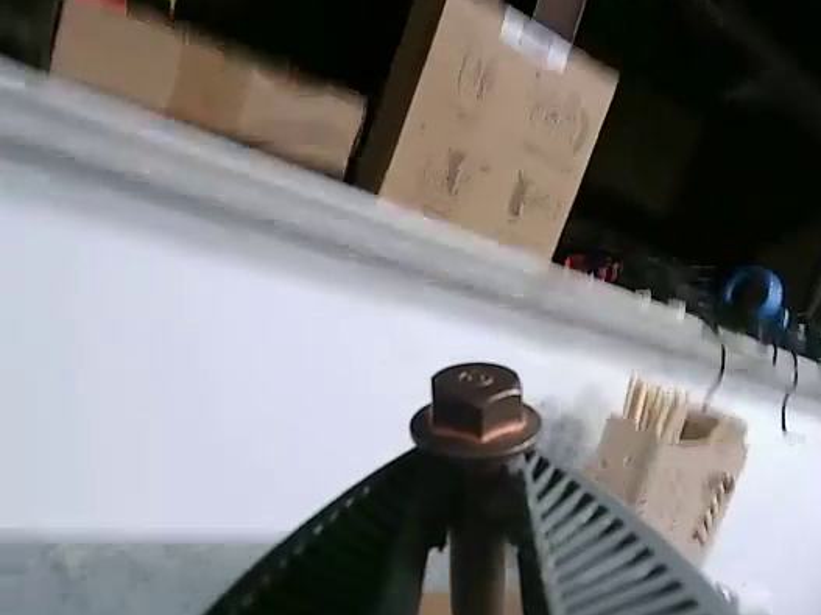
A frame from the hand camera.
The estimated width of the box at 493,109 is 18.1 centimeters.
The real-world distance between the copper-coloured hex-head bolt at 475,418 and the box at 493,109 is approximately 46.7 centimeters.
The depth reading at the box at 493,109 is 54.1 centimeters.
